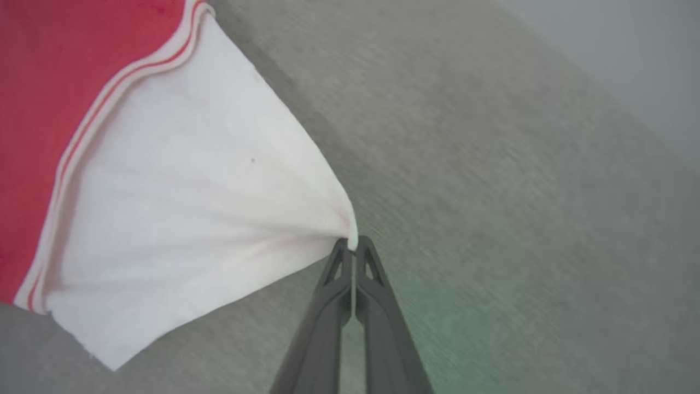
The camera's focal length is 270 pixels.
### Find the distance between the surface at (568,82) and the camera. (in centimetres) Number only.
15.6

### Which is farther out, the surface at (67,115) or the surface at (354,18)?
surface at (354,18)

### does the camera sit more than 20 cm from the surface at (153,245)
No.

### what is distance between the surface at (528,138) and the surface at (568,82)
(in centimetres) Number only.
5.0

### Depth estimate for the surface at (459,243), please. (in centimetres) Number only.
12.9

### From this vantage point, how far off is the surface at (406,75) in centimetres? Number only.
14.3

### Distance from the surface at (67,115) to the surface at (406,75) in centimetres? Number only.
16.0

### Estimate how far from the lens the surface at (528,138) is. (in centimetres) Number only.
14.4

